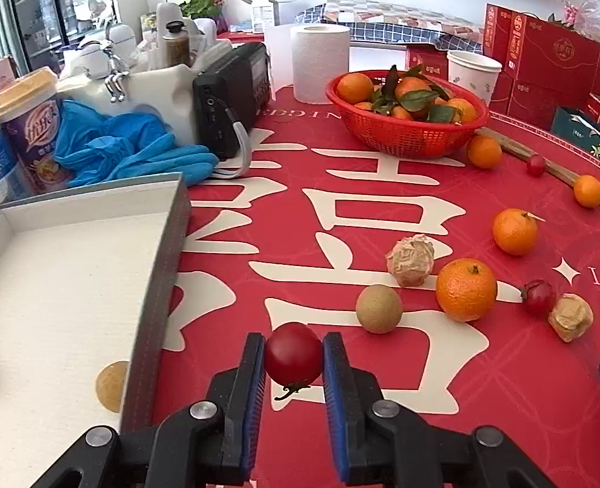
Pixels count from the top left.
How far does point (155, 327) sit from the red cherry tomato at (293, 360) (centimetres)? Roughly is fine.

That's roughly 10 centimetres.

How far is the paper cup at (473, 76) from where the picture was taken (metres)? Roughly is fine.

It's about 0.34 metres away.

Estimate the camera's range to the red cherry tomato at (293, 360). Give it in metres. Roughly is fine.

0.11 metres from the camera.

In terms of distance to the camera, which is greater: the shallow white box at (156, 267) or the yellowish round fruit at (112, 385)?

The shallow white box lies farther out.

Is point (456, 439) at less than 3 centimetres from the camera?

no

